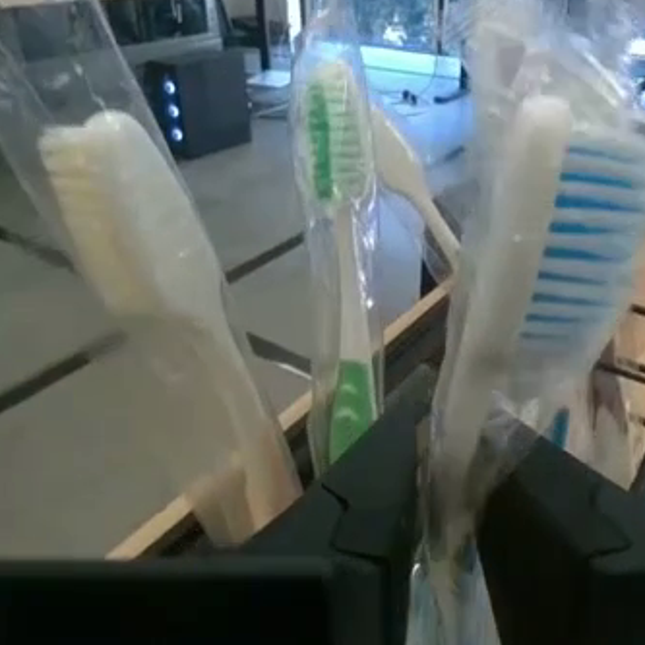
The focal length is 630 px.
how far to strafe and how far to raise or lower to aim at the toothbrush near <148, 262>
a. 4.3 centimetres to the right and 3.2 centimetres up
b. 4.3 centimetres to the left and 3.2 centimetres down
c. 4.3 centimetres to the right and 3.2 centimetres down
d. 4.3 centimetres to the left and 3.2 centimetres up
d
